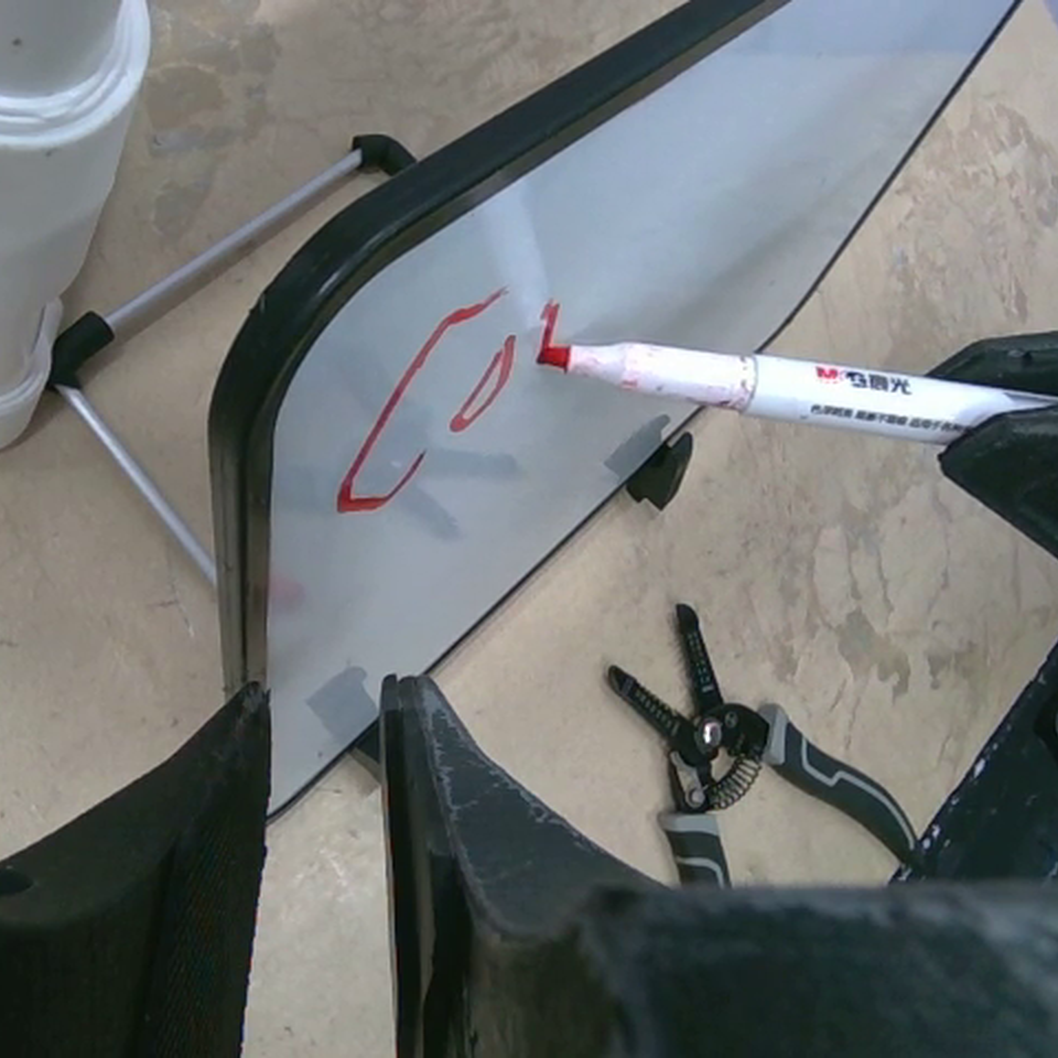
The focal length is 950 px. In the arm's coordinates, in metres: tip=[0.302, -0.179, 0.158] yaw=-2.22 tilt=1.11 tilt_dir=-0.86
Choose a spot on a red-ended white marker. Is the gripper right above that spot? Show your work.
Red-ended white marker: pixel (770, 386)
Spot straight below the gripper: (166, 720)
Offset right in the image ≈ 0.056 m
Offset up in the image ≈ 0.047 m
Image right, in the arm's axes = (cos(yaw), sin(yaw)) = (cos(-2.22), sin(-2.22)) = (-0.605, -0.797)
Image up, in the arm's axes = (-sin(yaw), cos(yaw)) = (0.797, -0.605)
Move = offset right · image right + offset up · image up = 0.056 · (-0.605, -0.797) + 0.047 · (0.797, -0.605) = (0.004, -0.073) m
Target = tip + move = (0.302, -0.179) + (0.004, -0.073) = (0.306, -0.252) m
Length of the move = √(0.004² + (-0.073)²) = 0.073 m
Lined up (within 0.02 m)? 0.073 ≥ 0.02, so no
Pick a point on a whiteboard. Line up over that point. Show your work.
Whiteboard: pixel (640, 214)
Spot straight below the gripper: (166, 720)
Offset right in the image ≈ 0.029 m
Offset up in the image ≈ 0.066 m
Image right, in the arm's axes = (cos(yaw), sin(yaw)) = (cos(-2.22), sin(-2.22)) = (-0.605, -0.797)
Image up, in the arm's axes = (-sin(yaw), cos(yaw)) = (0.797, -0.605)
Move = offset right · image right + offset up · image up = 0.029 · (-0.605, -0.797) + 0.066 · (0.797, -0.605) = (0.035, -0.063) m
Target = tip + move = (0.302, -0.179) + (0.035, -0.063) = (0.337, -0.242) m
Length of the move = √(0.035² + (-0.063)²) = 0.072 m
Lined up already (within 0.02 m)? 0.072 ≥ 0.02, so no
